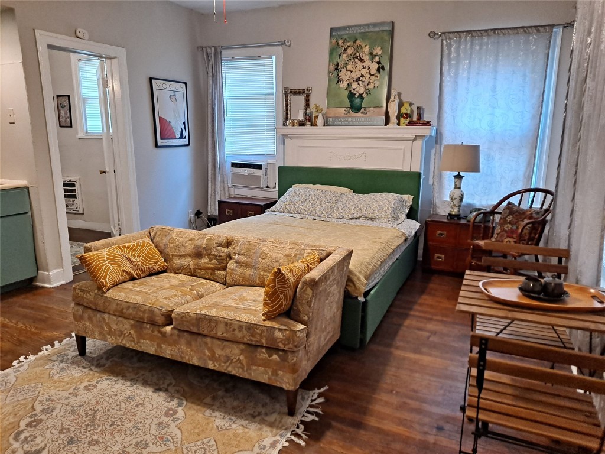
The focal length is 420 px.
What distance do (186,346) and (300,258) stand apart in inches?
31.7

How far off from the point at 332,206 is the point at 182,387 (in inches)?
96.5

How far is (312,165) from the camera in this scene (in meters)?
4.96

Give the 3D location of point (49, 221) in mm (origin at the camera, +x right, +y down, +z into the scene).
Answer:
(-2274, -51, 3764)

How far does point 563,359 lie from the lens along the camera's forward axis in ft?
4.09

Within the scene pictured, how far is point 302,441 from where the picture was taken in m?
1.93

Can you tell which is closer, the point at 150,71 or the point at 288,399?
the point at 288,399

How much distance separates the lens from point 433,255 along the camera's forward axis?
167 inches

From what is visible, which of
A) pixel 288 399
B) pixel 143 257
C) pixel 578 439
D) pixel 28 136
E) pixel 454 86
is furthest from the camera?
pixel 454 86

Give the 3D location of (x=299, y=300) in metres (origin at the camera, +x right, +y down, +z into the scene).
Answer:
(-0.01, 0.36, 2.07)

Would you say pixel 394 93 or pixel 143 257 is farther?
pixel 394 93

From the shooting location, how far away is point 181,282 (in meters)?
2.66

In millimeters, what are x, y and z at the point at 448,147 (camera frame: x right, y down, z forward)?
(1398, -763, 4012)

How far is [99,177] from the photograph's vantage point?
5.73 metres

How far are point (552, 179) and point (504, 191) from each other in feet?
1.38

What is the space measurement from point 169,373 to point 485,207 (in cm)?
338

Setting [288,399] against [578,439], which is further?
[288,399]

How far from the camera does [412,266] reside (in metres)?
4.21

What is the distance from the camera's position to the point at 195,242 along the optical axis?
2.85 meters

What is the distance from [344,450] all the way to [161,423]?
0.89 metres

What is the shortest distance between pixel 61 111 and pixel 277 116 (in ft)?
10.2

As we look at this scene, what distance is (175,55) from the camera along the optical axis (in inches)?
198

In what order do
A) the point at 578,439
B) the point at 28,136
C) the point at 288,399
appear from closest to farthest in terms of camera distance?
the point at 578,439, the point at 288,399, the point at 28,136
